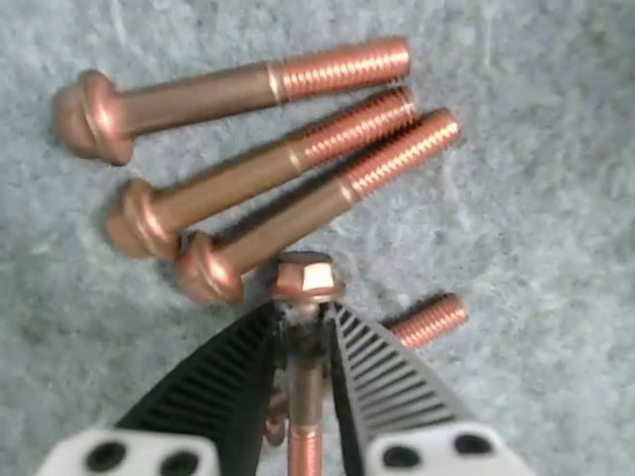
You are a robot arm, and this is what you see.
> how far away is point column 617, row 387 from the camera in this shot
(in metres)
Maybe 0.135 metres.
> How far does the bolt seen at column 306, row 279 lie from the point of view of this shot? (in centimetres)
Estimated at 11.0 centimetres.
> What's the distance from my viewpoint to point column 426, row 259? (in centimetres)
Close to 11.8 centimetres.
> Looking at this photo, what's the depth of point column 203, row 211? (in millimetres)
Around 104 millimetres.
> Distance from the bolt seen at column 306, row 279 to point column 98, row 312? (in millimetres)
Best guess: 63 millimetres.
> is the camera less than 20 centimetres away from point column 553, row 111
Yes
